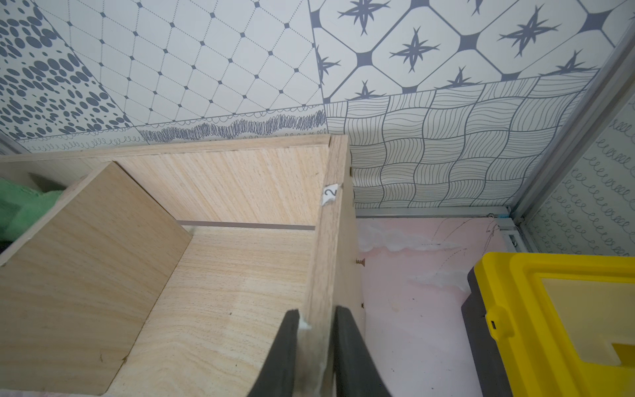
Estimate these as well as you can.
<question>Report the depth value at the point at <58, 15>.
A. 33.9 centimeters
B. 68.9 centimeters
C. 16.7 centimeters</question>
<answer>A. 33.9 centimeters</answer>
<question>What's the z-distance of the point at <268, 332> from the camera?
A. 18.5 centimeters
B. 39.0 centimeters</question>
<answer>A. 18.5 centimeters</answer>
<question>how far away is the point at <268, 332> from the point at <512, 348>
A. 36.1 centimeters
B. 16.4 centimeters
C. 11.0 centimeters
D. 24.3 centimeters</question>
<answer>D. 24.3 centimeters</answer>
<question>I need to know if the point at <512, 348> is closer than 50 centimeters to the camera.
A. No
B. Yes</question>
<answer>B. Yes</answer>
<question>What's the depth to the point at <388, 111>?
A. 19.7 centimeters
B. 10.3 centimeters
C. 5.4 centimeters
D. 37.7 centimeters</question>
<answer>D. 37.7 centimeters</answer>
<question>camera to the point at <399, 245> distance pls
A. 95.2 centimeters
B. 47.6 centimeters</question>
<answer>B. 47.6 centimeters</answer>
